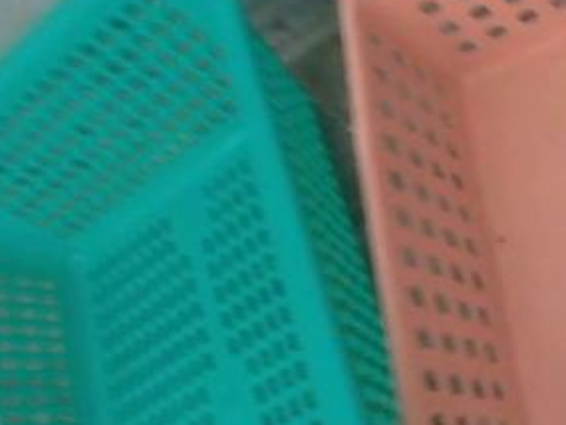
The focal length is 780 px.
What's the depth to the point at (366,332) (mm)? 302 mm.
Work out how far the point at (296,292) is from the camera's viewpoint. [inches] 9.8 in.
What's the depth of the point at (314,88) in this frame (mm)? 426 mm.
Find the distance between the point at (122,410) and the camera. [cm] 44.3 cm.
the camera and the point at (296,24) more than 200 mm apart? Yes.
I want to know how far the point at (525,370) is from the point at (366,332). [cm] 6.5 cm.
